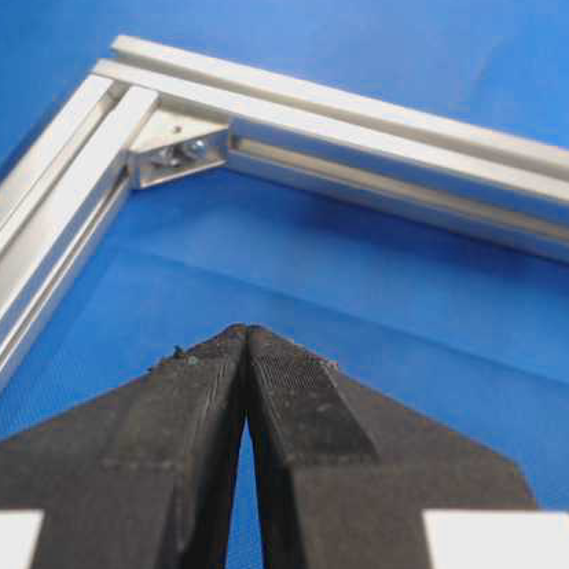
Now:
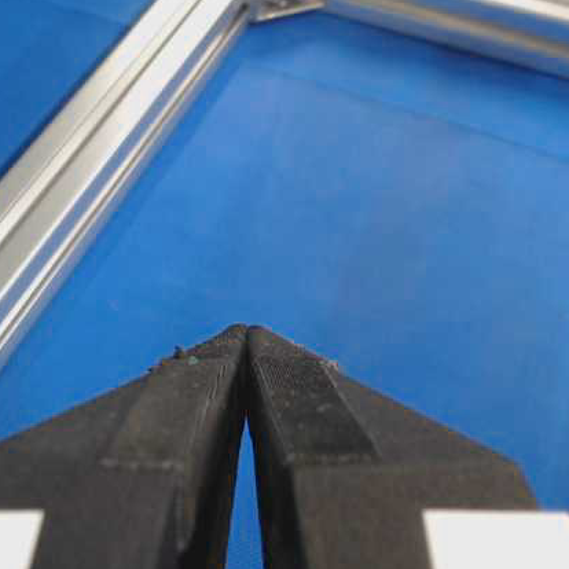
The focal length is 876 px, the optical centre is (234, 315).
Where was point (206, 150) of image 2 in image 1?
[66, 392]
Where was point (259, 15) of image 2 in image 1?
[143, 181]
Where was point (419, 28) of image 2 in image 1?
[351, 191]
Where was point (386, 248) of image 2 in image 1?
hidden
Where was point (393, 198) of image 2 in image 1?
hidden
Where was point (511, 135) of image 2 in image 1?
[471, 346]
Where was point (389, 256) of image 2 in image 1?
hidden
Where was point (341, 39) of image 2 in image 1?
[252, 205]
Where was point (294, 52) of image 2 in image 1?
[191, 229]
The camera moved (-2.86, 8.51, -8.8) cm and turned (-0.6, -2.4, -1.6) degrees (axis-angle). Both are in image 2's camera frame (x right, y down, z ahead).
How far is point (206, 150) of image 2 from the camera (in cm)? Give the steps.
In image 1: (66, 392)
Lens distortion: small
Corrected for the turn = (66, 392) rotated by (0.6, 2.4, 1.6) degrees = (102, 378)
Disparity in y = 378 − 150 = 228 px
Pixels from centre = 378 − 315 = 63 px
Depth = (focal length × move down − pixels from centre × move ahead) ÷ disparity = (876 × 8.51 − 63 × (-8.8)) ÷ 228 = (7454.76 − (-554.4)) ÷ 228 = 8009.16 ÷ 228 = 35.1 cm
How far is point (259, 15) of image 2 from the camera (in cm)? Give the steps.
In image 1: (143, 181)
Lens distortion: small
Corrected for the turn = (143, 181) rotated by (0.6, 2.4, 1.6) degrees = (184, 170)
Disparity in y = 170 − 15 = 155 px
Pixels from centre = 170 − 315 = -145 px
Depth = (focal length × move down − pixels from centre × move ahead) ÷ disparity = (876 × 8.51 − (-145) × (-8.8)) ÷ 155 = (7454.76 − 1276) ÷ 155 = 6178.76 ÷ 155 = 39.9 cm
